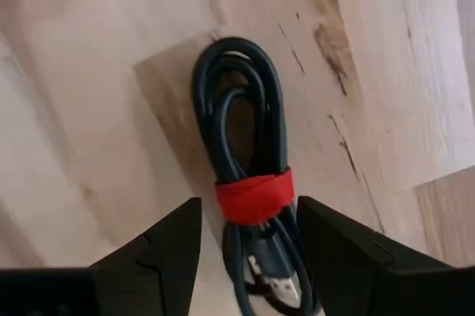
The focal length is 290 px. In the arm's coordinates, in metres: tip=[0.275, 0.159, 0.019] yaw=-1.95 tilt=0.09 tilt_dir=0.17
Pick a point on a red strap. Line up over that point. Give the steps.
Red strap: at (255, 199)
Where the gripper would land: (253, 203)
Error right in the image ≈ 0.000 m
Error up in the image ≈ 0.002 m
Image right, in the arm's axes = (cos(yaw), sin(yaw)) = (cos(-1.95), sin(-1.95)) = (-0.370, -0.929)
Image up, in the arm's axes = (-sin(yaw), cos(yaw)) = (0.929, -0.370)
Move = error right × image right + error up × image up = 0.000 × (-0.370, -0.929) + 0.002 × (0.929, -0.370) = (0.002, -0.001) m
New position = tip + move = (0.275, 0.159) + (0.002, -0.001) = (0.277, 0.158) m
Length of the move = √(0.002² + (-0.001)²) = 0.002 m
Lined up before the move (within 0.02 m)? 0.002 < 0.02, so yes
